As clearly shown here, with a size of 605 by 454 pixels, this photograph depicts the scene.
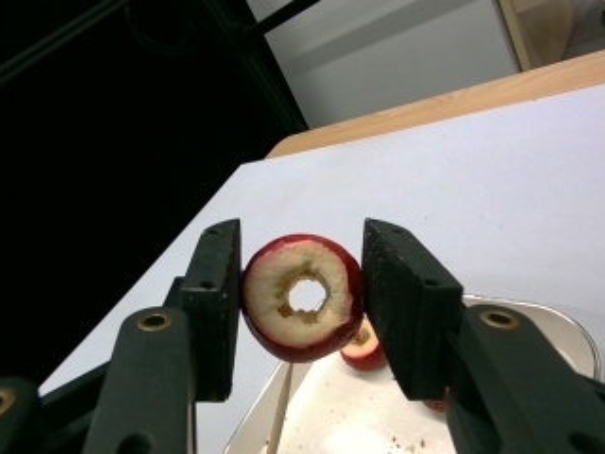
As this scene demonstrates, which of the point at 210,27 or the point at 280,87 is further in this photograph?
the point at 280,87

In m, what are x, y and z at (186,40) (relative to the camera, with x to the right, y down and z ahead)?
(-0.346, -0.554, 1.192)

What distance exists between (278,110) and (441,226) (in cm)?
114.1

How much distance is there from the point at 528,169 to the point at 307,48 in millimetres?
1391

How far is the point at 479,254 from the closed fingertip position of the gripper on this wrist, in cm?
18.0

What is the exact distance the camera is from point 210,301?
0.069 m

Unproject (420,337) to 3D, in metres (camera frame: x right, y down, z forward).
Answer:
(0.020, 0.019, 0.073)

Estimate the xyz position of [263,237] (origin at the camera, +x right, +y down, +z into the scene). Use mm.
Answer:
(-40, 11, 421)

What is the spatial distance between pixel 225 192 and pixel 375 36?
3.638 feet

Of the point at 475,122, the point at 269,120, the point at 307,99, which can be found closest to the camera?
the point at 475,122

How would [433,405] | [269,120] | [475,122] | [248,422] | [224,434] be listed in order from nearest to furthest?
[433,405] → [248,422] → [224,434] → [475,122] → [269,120]

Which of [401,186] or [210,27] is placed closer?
[401,186]

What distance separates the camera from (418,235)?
298mm

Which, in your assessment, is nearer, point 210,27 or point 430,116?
point 430,116

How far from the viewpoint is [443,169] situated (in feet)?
1.123

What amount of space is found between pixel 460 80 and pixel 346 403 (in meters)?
1.445

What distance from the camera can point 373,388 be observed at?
0.727 feet

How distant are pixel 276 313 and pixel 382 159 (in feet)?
1.143

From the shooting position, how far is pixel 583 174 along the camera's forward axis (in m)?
0.262

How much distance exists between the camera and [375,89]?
1.542 m

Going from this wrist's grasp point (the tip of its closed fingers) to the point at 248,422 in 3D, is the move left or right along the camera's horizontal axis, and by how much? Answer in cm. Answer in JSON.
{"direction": "left", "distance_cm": 3.0}

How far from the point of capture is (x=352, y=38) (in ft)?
4.815

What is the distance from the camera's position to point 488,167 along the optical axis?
31.5 cm

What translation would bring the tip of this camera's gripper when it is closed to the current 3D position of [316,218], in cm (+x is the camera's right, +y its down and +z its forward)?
(1.3, -1.4, 28.1)

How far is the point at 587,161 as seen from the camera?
26.9 centimetres

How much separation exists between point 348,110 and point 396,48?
0.916ft

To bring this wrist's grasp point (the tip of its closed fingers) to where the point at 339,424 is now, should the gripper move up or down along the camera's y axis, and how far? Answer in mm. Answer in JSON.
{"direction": "down", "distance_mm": 97}
